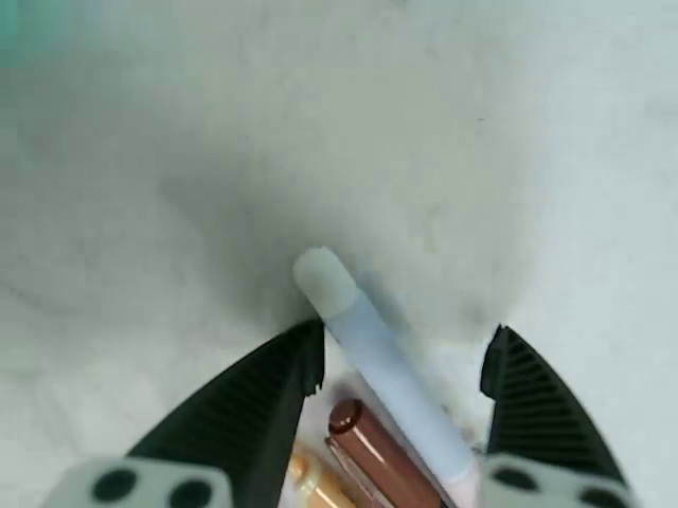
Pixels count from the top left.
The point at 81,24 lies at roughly 113 mm from the camera.
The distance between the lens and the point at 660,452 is 185 mm.
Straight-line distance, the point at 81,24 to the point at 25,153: 35 mm.
